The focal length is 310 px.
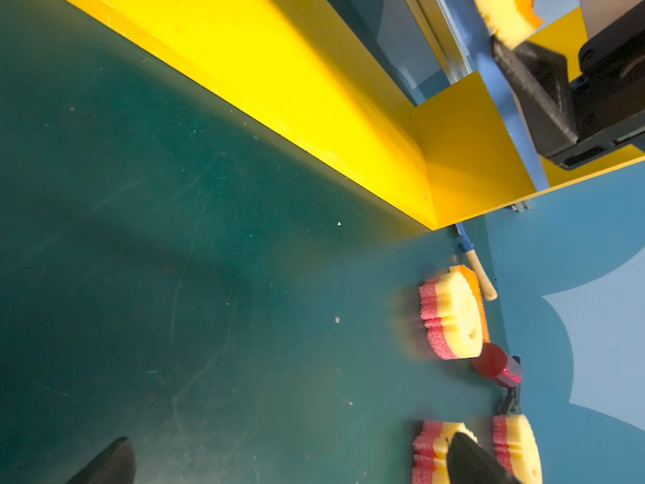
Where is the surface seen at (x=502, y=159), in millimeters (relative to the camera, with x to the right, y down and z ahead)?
(230, -97, 443)

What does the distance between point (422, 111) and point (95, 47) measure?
1.530 feet

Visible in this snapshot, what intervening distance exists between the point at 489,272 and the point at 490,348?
32.9 centimetres

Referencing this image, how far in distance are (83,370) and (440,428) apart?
0.312 m

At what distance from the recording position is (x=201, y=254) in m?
0.171

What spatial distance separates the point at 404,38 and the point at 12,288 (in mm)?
592

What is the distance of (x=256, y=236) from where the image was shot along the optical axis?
0.208 m

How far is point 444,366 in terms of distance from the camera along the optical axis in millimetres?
403

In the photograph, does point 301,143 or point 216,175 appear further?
point 301,143

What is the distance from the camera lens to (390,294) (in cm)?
33.8

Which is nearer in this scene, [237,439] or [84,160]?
[84,160]

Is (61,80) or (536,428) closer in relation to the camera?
(61,80)

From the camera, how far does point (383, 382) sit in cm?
28.4

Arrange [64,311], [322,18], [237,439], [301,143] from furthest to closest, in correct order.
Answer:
[322,18]
[301,143]
[237,439]
[64,311]

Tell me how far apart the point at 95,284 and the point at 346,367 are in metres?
0.186

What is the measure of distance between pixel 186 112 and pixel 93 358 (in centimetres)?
14.1

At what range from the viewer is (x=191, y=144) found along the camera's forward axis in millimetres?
187

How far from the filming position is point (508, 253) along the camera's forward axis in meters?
0.816

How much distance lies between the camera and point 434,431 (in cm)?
30.5

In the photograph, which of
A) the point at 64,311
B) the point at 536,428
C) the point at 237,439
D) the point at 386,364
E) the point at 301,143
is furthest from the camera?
the point at 536,428

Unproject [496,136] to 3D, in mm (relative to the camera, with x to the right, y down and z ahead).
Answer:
(225, -126, 450)

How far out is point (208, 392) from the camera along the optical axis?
5.98 inches

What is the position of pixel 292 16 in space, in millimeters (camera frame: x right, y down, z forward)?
(-30, -191, 302)
